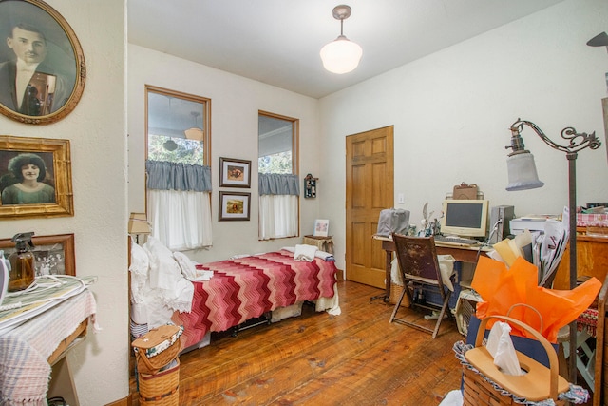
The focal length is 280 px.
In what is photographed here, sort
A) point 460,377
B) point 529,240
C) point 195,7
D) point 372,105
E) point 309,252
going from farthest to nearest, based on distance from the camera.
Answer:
point 372,105
point 309,252
point 195,7
point 460,377
point 529,240

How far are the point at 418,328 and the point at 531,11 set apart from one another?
120 inches

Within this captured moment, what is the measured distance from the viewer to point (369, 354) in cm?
220

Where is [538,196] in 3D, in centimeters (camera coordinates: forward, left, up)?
(248, -210, 6)

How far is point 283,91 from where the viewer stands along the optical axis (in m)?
4.16

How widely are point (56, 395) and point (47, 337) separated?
649 mm

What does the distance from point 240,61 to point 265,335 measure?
3051 millimetres

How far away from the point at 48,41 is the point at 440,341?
3.31 m

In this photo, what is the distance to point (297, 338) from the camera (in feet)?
8.08

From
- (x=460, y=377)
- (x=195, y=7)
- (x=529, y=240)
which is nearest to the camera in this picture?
(x=529, y=240)

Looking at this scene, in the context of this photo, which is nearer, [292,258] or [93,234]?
[93,234]

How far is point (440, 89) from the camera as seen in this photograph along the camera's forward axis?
3158 millimetres

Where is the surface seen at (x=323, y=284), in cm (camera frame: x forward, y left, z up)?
(296, -21, -87)

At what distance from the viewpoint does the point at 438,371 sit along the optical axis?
1969 millimetres

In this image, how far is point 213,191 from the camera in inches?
136

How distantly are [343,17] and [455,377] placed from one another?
2.96m

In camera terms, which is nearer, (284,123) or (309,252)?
(309,252)

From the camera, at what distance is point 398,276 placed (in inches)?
117

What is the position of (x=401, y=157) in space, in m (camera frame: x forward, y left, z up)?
(3.51, -1.24, 0.58)

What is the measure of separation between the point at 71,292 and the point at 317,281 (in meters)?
2.15

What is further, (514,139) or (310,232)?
(310,232)

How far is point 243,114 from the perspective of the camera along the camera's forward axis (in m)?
3.72

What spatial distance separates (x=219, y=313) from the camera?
2.30 m
